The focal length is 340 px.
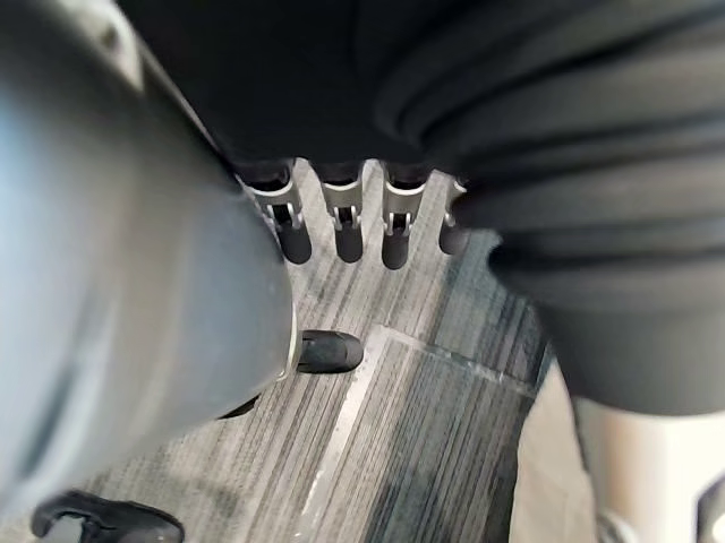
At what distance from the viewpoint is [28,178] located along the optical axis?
0.073m

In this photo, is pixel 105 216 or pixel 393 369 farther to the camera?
pixel 393 369

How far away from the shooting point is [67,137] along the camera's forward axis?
7.8cm

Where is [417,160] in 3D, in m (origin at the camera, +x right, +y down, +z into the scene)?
(0.012, -0.031, 0.088)

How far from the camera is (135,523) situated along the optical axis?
1.556ft

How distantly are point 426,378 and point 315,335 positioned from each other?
201 millimetres

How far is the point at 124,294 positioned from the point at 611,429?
123mm

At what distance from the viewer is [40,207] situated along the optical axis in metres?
0.076

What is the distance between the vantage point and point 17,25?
6.8cm

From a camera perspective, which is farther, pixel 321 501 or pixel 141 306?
pixel 321 501

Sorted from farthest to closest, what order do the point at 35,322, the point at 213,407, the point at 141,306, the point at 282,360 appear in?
the point at 282,360 → the point at 213,407 → the point at 141,306 → the point at 35,322

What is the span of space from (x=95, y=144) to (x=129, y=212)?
1.8 cm

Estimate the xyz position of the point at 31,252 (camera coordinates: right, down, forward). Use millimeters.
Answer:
(-76, -7, 77)

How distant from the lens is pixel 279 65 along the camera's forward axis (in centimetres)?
6.2

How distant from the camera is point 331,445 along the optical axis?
0.539 metres

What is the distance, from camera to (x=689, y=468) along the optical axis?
6.0cm

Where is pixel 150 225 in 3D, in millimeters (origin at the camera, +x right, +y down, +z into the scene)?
(-65, -17, 102)

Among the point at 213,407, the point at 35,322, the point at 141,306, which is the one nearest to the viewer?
the point at 35,322

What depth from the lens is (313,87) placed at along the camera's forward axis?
66mm

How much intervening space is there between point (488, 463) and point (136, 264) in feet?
1.979

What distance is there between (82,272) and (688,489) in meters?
0.138

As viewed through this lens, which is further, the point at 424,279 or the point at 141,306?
the point at 424,279
